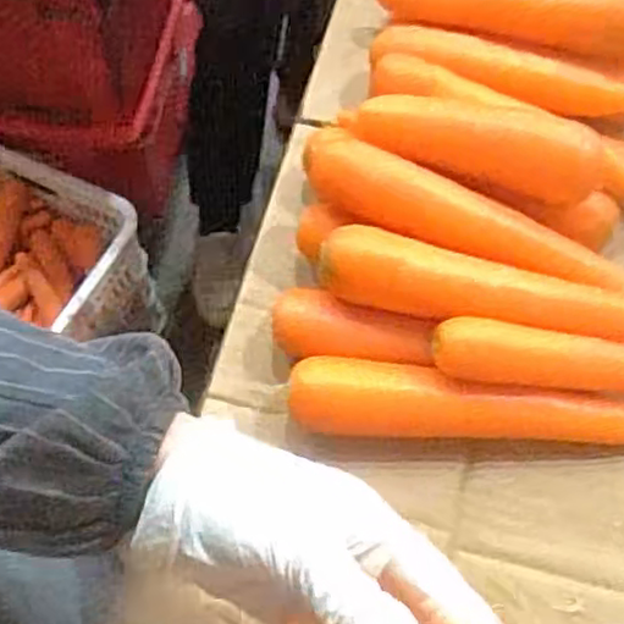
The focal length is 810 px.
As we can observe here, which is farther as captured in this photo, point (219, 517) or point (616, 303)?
point (616, 303)

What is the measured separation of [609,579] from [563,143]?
9.07 inches

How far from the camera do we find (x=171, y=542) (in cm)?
29.2

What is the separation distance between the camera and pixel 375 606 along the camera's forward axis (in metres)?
0.282

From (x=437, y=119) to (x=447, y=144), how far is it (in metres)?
0.016

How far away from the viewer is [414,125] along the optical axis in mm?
466

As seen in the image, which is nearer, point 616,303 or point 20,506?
point 20,506

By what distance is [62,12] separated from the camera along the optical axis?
99.4 centimetres

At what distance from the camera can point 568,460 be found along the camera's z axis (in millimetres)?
442

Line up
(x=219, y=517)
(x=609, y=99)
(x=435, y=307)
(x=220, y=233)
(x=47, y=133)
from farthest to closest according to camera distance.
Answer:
(x=220, y=233) → (x=47, y=133) → (x=609, y=99) → (x=435, y=307) → (x=219, y=517)

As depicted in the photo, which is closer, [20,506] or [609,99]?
[20,506]

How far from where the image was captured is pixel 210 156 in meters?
1.329

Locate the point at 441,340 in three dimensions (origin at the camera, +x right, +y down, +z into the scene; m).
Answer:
(0.066, 0.014, 0.415)

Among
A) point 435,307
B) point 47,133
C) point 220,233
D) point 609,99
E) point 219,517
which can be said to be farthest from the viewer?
point 220,233

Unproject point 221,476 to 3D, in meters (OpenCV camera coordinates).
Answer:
(-0.033, 0.061, 0.297)

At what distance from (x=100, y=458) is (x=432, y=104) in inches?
11.21

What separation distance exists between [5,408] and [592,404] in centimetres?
29.1

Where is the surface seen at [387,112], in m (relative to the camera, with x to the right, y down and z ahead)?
(0.044, -0.116, 0.470)

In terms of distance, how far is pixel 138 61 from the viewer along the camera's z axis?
1.202 m

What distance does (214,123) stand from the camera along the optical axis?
50.84 inches

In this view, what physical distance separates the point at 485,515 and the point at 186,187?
3.366 feet

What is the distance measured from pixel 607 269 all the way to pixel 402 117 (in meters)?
0.143

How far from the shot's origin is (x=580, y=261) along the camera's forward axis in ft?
1.453
